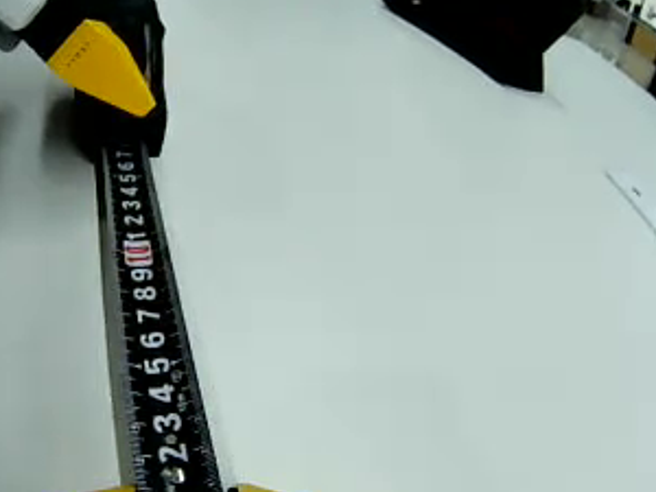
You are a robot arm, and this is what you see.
[request] How far back is point x=528, y=232 relative to point x=119, y=5, as seen by the camera?
[reply] approx. 88 mm
[request] Need depth of point x=53, y=265 from the camera.
[reply] approx. 163 mm
[request] Using depth, how far is point x=53, y=265 from point x=186, y=95?
[reply] approx. 157 mm
[request] Of the two, point x=440, y=442 and point x=14, y=359, which is closest to the camera?
[reply] point x=14, y=359
[request] point x=543, y=401 further than 400 mm from cam
[reply] no
[request] what is distance of point x=186, y=95 to the camera
[reply] approx. 276 mm
[request] how far away is point x=528, y=232 from point x=119, y=5
[reply] approx. 250 mm
